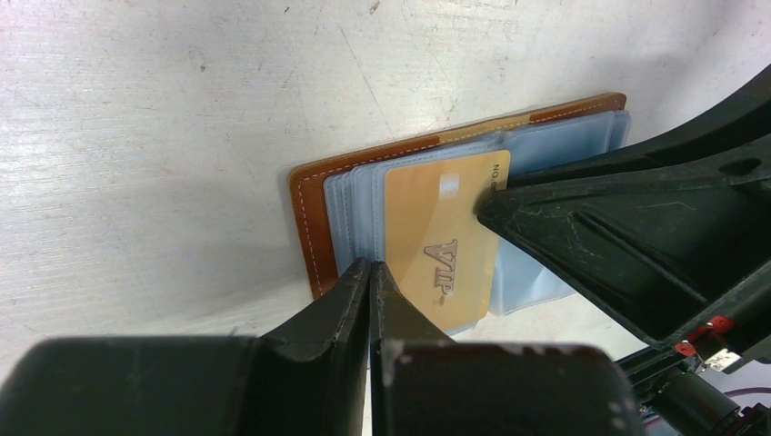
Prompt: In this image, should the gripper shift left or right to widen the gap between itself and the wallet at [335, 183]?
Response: Right

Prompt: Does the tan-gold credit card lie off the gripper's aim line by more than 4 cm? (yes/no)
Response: No

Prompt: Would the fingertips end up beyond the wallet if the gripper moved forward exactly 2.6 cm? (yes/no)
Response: Yes

